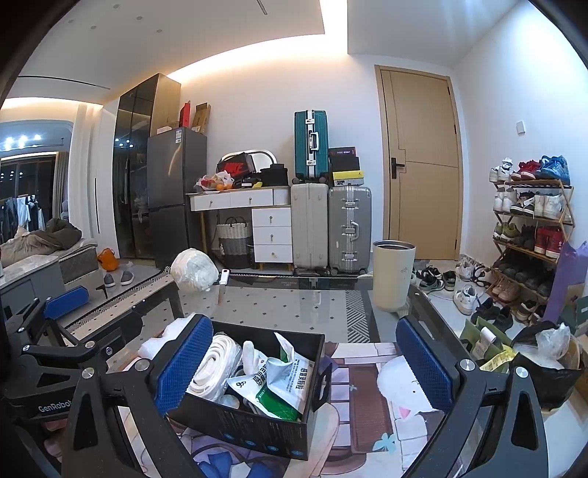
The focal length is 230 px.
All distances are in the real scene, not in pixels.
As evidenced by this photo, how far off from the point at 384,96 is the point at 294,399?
2.55 meters

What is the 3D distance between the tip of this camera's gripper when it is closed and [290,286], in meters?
0.43

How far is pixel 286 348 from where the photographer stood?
207 millimetres

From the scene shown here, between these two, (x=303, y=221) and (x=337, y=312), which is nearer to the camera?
(x=337, y=312)

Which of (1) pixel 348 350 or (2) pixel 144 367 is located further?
(1) pixel 348 350

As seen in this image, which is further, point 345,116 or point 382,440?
point 345,116

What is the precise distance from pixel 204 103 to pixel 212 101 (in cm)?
9.9

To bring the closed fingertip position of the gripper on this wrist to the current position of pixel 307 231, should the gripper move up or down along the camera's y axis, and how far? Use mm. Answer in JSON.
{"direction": "up", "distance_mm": 229}

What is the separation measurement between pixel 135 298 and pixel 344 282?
1641 millimetres

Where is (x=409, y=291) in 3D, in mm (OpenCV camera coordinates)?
(248, 86, 490)

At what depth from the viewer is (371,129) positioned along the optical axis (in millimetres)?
1934

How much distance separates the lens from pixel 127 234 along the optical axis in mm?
2166

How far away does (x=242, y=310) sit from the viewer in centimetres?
43.0

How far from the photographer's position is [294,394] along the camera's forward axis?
159 millimetres

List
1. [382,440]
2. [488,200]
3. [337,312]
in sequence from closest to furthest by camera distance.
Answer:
1. [382,440]
2. [337,312]
3. [488,200]

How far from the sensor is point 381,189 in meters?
2.09

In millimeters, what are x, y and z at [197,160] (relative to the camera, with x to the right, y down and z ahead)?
(-1113, -980, 2004)

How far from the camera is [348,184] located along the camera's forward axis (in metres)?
1.76

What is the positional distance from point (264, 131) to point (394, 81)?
153.0 cm

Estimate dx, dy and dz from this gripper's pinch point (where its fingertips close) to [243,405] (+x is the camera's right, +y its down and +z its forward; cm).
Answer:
(-5.9, 10.5, 4.3)

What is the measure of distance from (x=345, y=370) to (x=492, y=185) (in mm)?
2181

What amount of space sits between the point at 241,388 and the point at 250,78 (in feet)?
9.17

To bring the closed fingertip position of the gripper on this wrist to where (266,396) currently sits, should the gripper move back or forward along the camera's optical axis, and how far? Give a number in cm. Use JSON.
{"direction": "forward", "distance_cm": 2.2}

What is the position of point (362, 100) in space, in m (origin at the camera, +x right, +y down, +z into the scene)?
(0.587, -1.569, 1.856)

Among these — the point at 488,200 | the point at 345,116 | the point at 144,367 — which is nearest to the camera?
the point at 144,367

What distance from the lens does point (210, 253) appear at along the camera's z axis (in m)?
2.20

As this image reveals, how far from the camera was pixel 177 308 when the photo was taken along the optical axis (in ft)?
1.45
